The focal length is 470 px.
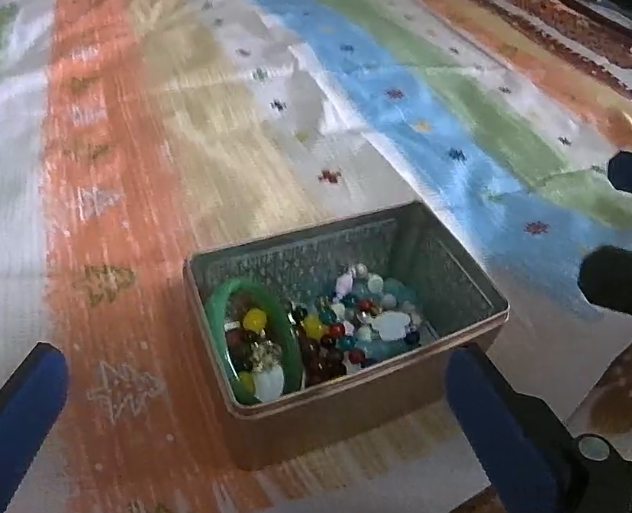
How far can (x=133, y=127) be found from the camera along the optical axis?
397 mm

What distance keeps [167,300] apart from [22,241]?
0.393ft

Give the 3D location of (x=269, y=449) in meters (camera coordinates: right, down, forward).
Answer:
(-0.019, 0.088, 0.201)

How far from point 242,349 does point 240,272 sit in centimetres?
4.3

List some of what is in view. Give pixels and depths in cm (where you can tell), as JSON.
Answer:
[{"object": "metal tin", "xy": [347, 327], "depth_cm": 27.2}, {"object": "striped cloth", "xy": [95, 143], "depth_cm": 37.3}, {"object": "green bangle", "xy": [248, 350]}]

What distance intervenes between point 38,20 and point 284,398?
653 millimetres

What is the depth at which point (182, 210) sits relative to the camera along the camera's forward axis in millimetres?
337

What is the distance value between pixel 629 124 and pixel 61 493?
77.0cm

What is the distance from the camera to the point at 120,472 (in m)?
0.20

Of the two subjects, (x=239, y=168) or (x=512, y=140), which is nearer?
(x=239, y=168)

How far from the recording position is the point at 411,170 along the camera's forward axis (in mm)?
408

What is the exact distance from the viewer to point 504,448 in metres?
0.08

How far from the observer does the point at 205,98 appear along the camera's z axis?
1.443ft

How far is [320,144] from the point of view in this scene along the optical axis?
16.42 inches

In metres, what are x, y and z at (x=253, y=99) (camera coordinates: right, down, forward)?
(-0.061, -0.157, 0.451)

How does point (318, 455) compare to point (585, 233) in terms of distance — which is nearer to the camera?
point (318, 455)

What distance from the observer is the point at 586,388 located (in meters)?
0.26

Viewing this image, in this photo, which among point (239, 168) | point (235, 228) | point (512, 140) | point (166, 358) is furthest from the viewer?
point (512, 140)
